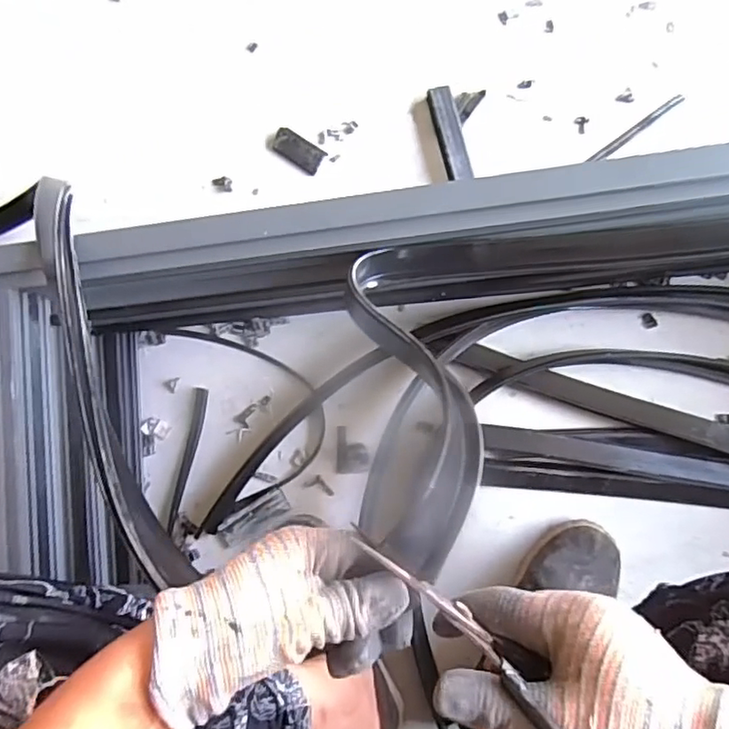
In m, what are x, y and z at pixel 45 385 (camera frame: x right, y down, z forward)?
(-0.299, 0.020, 0.547)

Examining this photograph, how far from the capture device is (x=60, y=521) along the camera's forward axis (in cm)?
54.1

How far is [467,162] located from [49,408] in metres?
0.517

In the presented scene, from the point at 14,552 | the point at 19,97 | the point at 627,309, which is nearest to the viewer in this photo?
the point at 14,552

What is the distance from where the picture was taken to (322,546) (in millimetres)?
294

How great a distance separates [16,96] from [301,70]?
60.5 cm

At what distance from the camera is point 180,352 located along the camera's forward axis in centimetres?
71.2

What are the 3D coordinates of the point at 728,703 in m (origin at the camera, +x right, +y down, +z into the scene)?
(0.158, 0.147, 0.253)

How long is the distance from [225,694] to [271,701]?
235 mm

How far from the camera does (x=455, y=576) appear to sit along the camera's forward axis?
631mm

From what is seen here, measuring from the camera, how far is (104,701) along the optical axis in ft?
0.811

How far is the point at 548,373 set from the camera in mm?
652

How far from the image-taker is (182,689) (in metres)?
0.251

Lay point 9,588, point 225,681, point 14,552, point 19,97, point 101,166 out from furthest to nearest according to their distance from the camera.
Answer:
1. point 19,97
2. point 101,166
3. point 14,552
4. point 9,588
5. point 225,681

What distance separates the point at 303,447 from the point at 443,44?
515 millimetres

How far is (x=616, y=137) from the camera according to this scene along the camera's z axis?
67.5 cm

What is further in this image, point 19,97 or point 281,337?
point 19,97

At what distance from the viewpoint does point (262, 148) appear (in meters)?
0.724

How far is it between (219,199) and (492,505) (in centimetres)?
49.0

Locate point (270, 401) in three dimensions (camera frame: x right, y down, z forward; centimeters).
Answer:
(-11.2, 4.4, 69.3)

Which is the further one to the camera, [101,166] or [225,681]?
[101,166]

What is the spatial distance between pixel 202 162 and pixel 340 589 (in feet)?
2.032

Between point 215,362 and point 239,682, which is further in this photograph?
point 215,362
